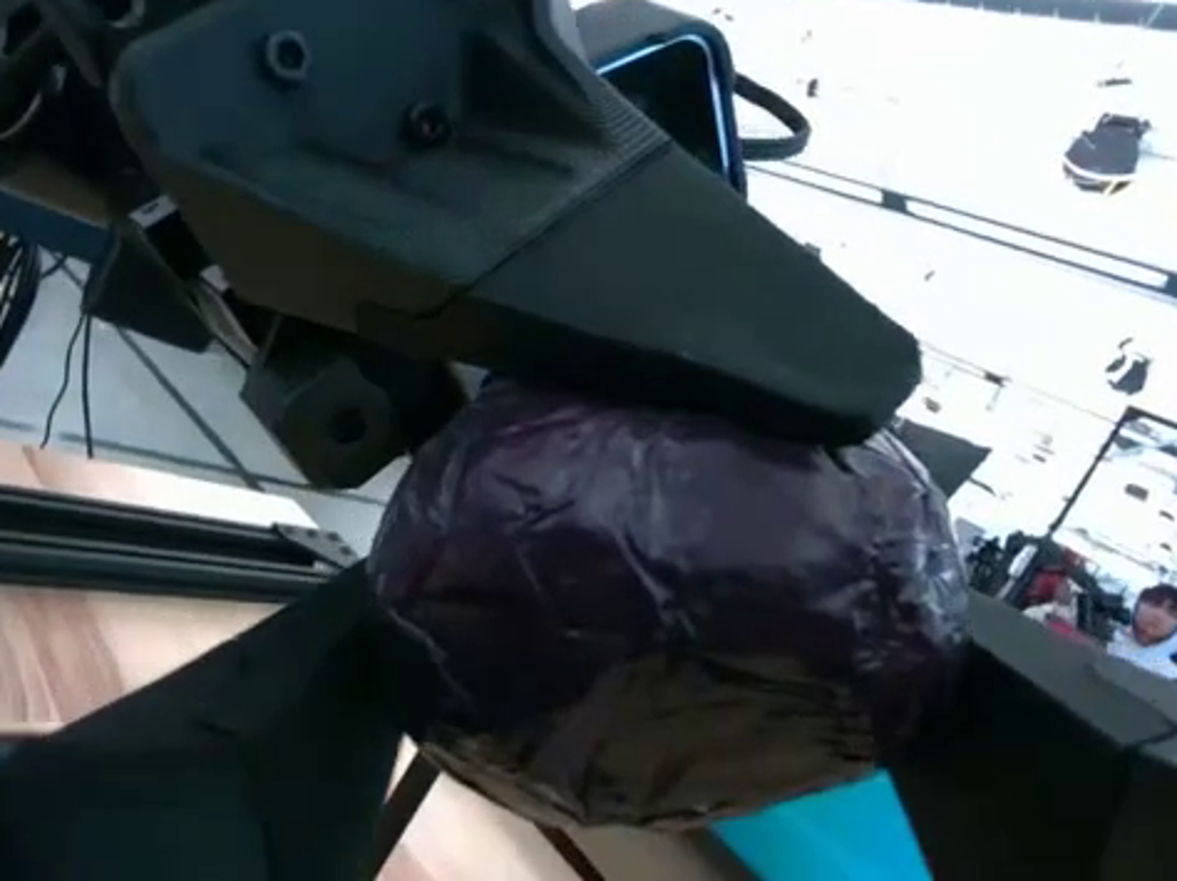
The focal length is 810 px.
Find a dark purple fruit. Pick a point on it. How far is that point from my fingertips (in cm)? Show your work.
Where the fingertips would meet: at (634, 575), depth ≈ 10.9 cm
Dark purple fruit: at (669, 596), depth ≈ 6.9 cm
Forward = object depth − fingertip depth = 6.9 − 10.9 = -4.0 cm
Right of the fingertips ≈ -0.1 cm
Down from the fingertips ≈ -0.5 cm
Total distance = √(forward² + right² + down²) = √((-4.0)² + (-0.1)² + (-0.5)²) = 4.0 cm
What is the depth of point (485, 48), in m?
0.092
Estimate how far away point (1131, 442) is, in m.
3.286
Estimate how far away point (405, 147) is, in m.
0.089
